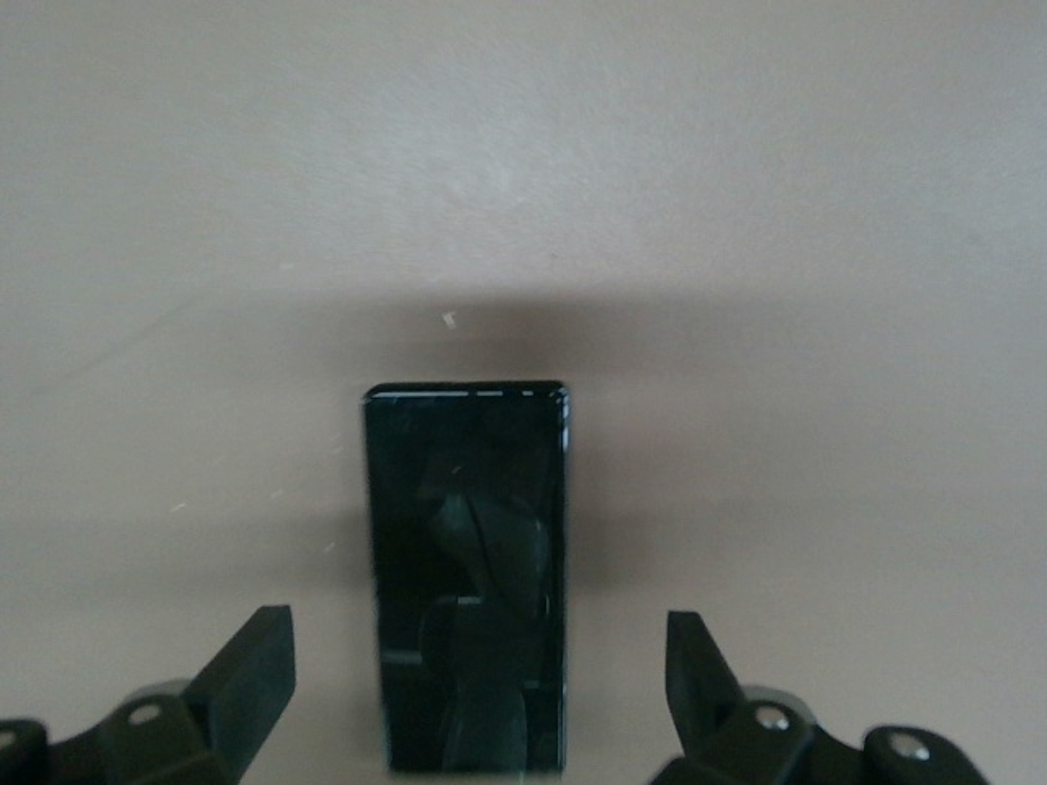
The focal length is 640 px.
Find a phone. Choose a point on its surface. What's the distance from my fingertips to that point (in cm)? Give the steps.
Where the fingertips would meet: pixel (485, 625), depth ≈ 16.4 cm
Phone: pixel (467, 458), depth ≈ 21.2 cm
Forward = object depth − fingertip depth = 21.2 − 16.4 = 4.8 cm
Right of the fingertips ≈ -0.9 cm
Down from the fingertips ≈ -3.8 cm
Distance = √(forward² + right² + down²) = √(4.8² + (-0.9)² + (-3.8)²) = 6.2 cm
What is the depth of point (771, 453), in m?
0.232
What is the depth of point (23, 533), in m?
0.233
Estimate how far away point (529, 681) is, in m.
0.226
